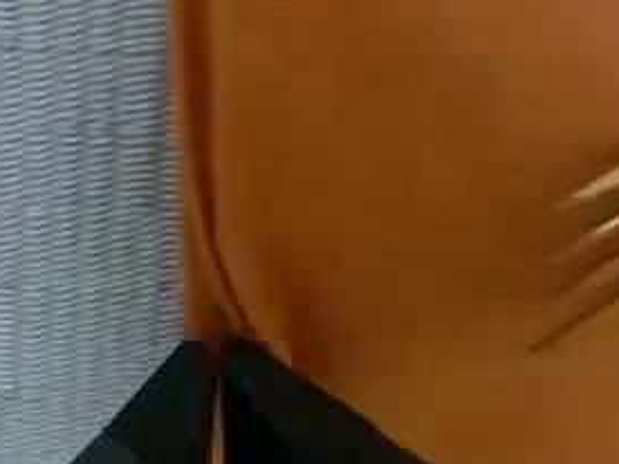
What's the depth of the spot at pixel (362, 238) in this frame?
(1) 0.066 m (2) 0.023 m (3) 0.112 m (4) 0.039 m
(3)
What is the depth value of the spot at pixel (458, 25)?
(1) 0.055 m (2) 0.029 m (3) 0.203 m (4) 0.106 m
(4)
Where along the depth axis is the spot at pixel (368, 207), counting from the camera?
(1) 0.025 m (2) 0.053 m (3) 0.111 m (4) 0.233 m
(3)
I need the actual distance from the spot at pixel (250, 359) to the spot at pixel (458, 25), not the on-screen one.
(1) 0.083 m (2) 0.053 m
(2)
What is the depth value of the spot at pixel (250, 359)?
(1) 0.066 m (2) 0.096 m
(2)
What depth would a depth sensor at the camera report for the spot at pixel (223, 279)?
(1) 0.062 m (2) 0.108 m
(2)
